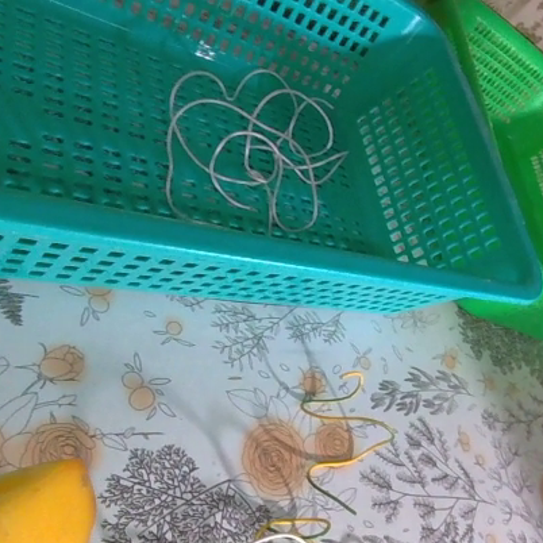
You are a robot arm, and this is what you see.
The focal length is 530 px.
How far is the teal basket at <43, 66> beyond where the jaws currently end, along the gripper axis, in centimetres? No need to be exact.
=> 25 cm from the fingertips.
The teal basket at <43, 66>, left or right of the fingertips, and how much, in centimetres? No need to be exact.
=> About 17 cm left, I think.
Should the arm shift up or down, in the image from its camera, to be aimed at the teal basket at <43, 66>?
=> Head up to aim at the teal basket at <43, 66>.
